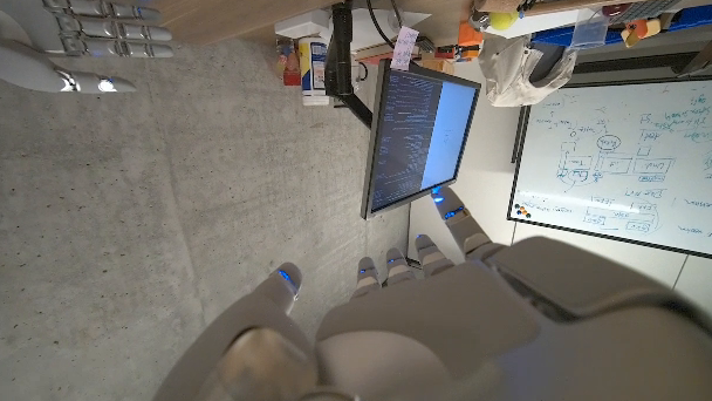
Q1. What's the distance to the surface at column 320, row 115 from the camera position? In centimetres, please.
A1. It's roughly 133.3 cm from the lens.

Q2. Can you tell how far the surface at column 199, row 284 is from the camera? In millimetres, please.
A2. Approximately 928 mm.

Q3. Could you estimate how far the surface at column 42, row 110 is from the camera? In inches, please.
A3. About 23.6 in from the camera.

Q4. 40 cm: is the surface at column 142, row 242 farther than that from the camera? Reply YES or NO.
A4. YES.

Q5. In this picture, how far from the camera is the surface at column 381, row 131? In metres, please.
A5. 0.655 m from the camera.

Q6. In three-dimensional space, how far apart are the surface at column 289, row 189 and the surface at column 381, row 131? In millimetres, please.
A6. 695 mm

